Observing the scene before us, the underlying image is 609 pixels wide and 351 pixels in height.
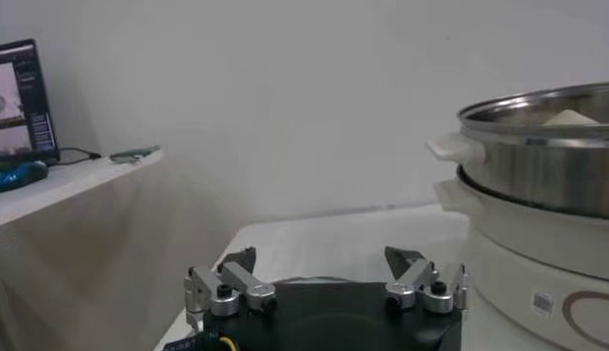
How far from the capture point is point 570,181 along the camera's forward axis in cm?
24.7

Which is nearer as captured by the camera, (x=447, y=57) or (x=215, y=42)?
(x=447, y=57)

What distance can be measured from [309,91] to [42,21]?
1.940ft

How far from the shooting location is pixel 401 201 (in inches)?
27.31

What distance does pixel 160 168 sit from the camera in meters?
0.746

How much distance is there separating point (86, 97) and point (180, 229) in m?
0.364

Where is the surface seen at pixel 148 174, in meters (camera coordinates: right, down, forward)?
(-0.365, -0.002, 0.754)

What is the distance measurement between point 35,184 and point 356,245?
0.505 metres

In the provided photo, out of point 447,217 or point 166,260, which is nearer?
point 447,217

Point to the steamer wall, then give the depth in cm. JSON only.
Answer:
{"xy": [548, 161], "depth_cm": 25.5}

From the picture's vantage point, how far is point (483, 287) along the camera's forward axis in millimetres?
366

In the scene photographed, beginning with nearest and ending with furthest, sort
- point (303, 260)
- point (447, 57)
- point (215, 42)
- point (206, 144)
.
point (303, 260)
point (447, 57)
point (215, 42)
point (206, 144)

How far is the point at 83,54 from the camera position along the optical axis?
0.692 metres

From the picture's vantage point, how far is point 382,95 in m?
0.637

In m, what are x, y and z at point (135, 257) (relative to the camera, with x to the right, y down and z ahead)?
(-0.438, 0.210, 0.827)

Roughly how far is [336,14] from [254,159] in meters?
0.334

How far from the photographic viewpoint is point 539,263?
0.943ft

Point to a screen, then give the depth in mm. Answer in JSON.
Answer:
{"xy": [13, 95], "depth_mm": 671}

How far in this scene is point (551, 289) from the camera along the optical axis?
0.280 metres
